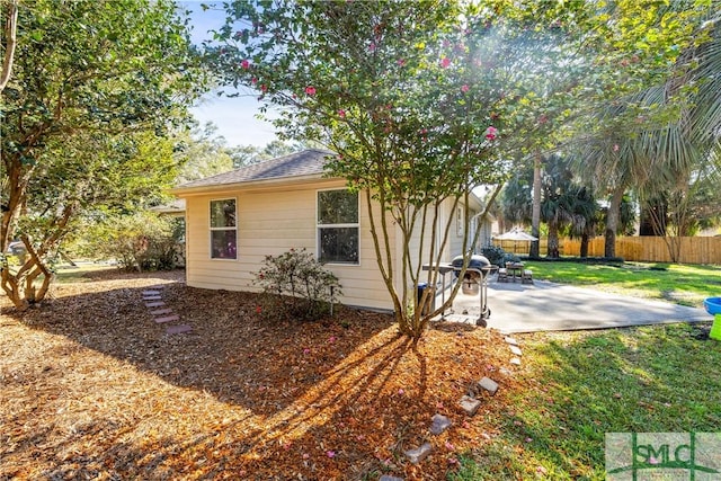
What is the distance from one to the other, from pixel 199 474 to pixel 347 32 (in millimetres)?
4018

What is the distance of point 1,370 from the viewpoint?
388cm

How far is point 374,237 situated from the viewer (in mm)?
4617

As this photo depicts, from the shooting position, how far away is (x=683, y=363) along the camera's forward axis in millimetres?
4254

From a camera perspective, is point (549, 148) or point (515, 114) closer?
point (515, 114)

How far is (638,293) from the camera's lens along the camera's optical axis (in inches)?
341

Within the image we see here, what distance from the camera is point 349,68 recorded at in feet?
11.2

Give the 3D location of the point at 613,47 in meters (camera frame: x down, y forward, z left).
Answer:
(-1.93, 3.37, -2.53)

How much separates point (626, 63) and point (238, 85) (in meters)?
3.91

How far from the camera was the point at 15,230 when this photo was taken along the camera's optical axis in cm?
541

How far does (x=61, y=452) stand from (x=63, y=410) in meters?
0.72

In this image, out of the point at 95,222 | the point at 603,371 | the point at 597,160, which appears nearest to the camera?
the point at 603,371

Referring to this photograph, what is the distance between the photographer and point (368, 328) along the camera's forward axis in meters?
5.38

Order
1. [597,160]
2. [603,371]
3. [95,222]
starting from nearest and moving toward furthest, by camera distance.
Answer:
[603,371] < [95,222] < [597,160]

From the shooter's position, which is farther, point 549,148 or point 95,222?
point 95,222

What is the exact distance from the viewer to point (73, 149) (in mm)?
5156

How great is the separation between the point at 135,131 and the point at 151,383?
359 cm

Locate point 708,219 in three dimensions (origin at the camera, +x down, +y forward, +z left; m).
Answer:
(-1.41, 22.16, -22.83)

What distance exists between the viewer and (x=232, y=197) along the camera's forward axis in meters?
7.92

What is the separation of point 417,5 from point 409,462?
4097 mm

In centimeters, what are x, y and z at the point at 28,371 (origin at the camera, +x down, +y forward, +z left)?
(151, 388, 382)

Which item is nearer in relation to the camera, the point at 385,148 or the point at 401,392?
the point at 401,392

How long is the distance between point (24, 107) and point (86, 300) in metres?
4.85
